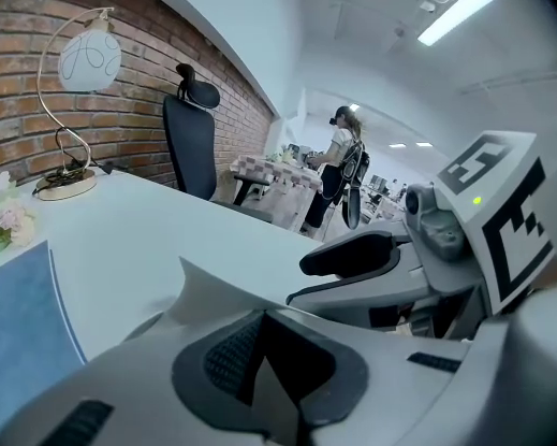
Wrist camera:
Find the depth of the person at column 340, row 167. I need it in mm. 1421 millimetres from the camera.
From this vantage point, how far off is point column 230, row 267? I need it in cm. That's 19.4 centimetres.
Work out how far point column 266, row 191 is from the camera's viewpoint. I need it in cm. Close to 316.5 centimetres.
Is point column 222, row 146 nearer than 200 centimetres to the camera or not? yes
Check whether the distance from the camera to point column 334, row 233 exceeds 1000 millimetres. yes
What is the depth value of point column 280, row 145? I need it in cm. About 292.4 centimetres from the camera.
